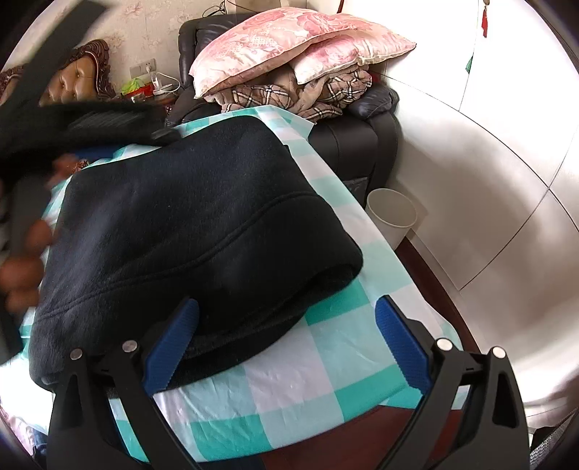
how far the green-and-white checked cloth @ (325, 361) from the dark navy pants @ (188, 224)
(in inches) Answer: approx. 6.4 in
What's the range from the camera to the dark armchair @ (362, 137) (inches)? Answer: approx. 32.3 in
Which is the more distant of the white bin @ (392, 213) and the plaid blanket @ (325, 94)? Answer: the white bin
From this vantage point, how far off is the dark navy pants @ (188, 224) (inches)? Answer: approx. 6.8 in
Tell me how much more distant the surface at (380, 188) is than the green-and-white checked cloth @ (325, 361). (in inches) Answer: approx. 33.5 in
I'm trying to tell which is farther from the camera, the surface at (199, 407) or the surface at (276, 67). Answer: the surface at (276, 67)
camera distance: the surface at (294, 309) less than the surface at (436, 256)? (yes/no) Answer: yes
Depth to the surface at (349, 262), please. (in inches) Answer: approx. 4.7 in
